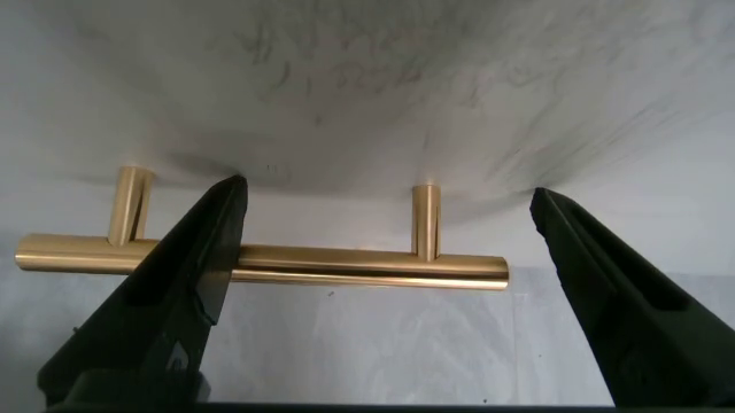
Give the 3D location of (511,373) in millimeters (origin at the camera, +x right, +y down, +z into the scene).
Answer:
(184, 212, 470)

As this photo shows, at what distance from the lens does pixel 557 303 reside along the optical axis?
49.6 cm

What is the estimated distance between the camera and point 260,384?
45.4 centimetres

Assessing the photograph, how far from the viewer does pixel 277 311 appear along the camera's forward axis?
0.466m

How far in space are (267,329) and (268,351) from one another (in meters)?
0.026

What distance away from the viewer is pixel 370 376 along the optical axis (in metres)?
0.460

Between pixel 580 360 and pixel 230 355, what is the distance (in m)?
0.442

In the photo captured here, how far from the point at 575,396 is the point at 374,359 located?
0.873ft

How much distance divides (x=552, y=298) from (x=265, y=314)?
375 mm

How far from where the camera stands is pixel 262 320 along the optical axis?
18.18 inches

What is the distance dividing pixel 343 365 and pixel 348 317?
0.058 m

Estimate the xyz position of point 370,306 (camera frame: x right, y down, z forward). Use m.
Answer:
(0.006, 0.129, 0.475)

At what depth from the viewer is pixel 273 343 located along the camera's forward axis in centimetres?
45.8

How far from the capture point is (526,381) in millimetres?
469

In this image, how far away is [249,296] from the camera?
468 mm

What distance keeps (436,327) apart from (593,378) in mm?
214

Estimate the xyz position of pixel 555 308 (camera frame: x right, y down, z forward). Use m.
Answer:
(0.251, 0.136, 0.494)

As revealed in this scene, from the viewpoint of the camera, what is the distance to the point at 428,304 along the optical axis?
0.481m
